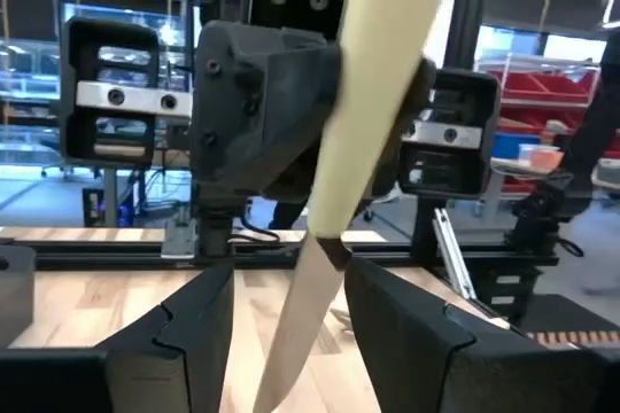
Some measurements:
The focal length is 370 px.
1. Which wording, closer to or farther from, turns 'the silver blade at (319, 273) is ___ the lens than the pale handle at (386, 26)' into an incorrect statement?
closer to
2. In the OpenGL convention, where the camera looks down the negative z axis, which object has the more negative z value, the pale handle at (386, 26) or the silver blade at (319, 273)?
the silver blade
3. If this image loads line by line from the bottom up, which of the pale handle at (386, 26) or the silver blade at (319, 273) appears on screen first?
the silver blade
